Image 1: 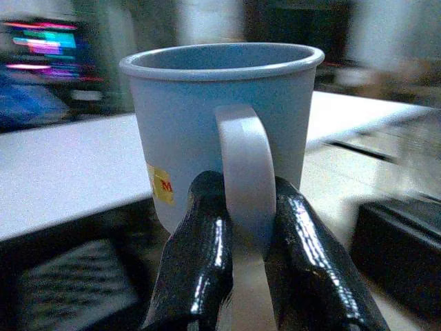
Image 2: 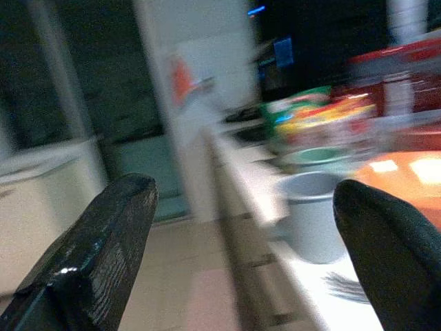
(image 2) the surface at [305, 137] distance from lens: 0.490 meters.
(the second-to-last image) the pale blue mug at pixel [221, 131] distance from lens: 0.073 meters.
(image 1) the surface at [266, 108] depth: 0.090 meters.
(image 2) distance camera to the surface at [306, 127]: 0.487 meters.
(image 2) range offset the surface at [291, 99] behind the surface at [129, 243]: 0.522 meters.
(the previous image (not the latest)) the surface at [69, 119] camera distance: 0.995 meters.
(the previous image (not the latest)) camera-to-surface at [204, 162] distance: 0.098 meters.
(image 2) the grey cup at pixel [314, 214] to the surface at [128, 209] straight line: 0.255 meters.
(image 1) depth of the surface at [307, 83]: 0.100 meters.
